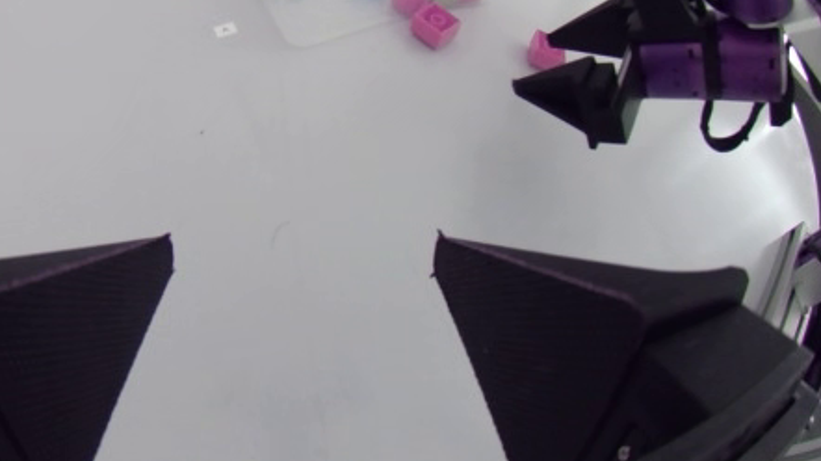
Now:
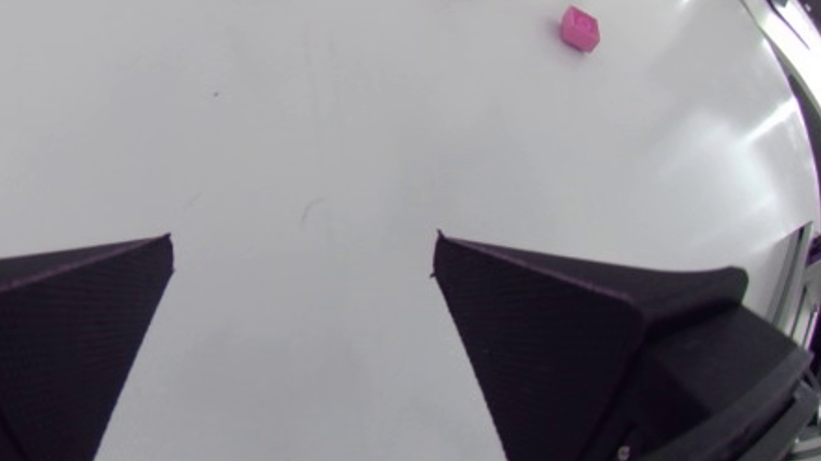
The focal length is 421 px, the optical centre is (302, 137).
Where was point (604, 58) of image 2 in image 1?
hidden
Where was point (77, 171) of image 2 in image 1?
[85, 200]
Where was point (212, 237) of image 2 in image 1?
[197, 254]
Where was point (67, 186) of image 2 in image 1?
[77, 212]
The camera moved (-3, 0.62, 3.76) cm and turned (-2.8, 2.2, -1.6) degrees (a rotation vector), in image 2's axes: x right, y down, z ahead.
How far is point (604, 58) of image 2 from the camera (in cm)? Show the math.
Same point in image 1: hidden, so can't triangulate
Depth ≈ 31.2 cm
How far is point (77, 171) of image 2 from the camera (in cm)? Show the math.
Same point in image 1: (85, 200)
Lens distortion: too large to triangulate
Depth ≈ 22.5 cm
